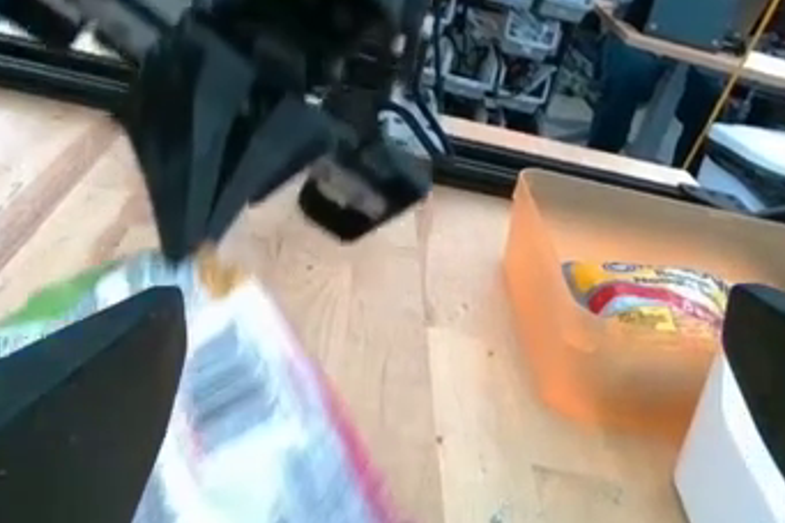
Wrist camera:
Query: Is 0.5 m more than the distance from the fingertips to the orange bin at (615, 374)? Answer yes or no.
Result: Yes.
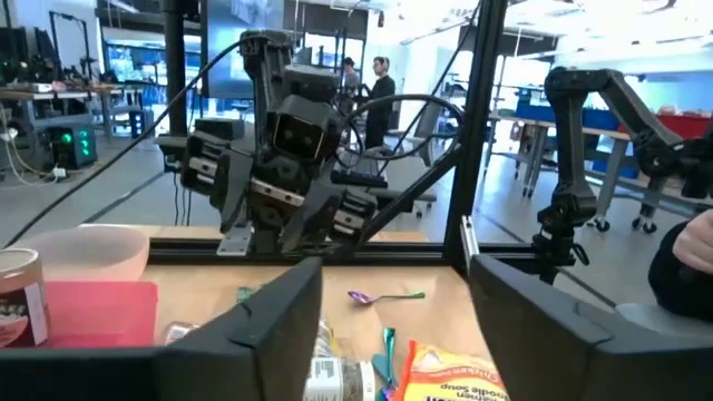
Query: Is 0.72 m more than the distance from the fingertips to the packet at (449, 377)? Answer yes or no.
Result: Yes.
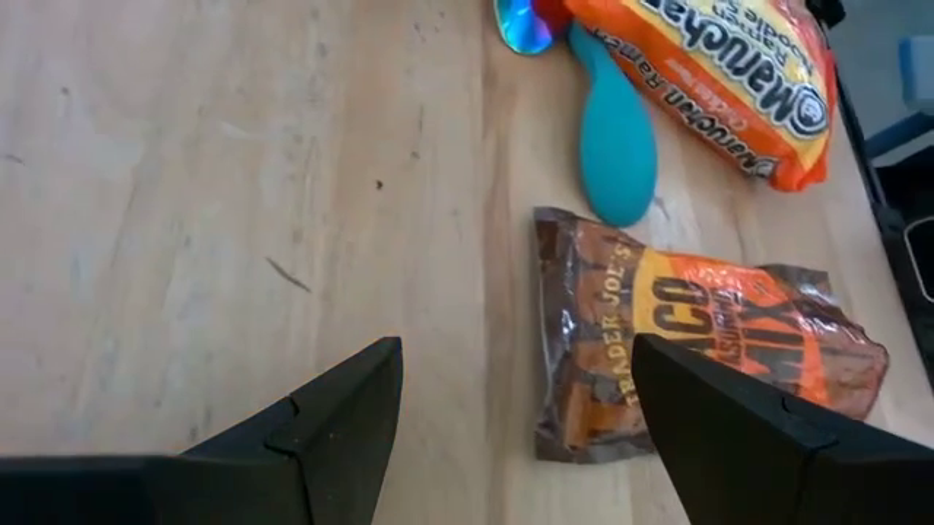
Query: Is 0.2 m more than the distance from the fingertips to the teal spoon at (618, 139)? Answer yes or no.
Result: Yes.
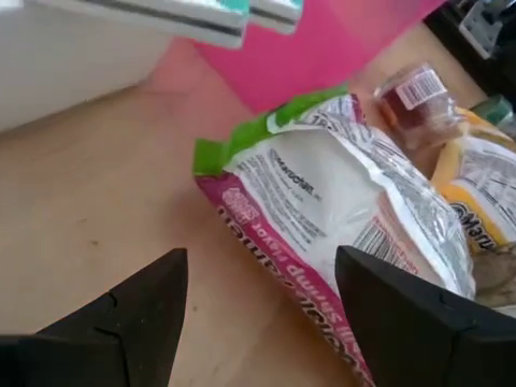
Query: Is 0.016 m more than the distance from the fingertips to the lime chili shrimp ramen packet at (314, 187)? Answer yes or no.
Result: No.
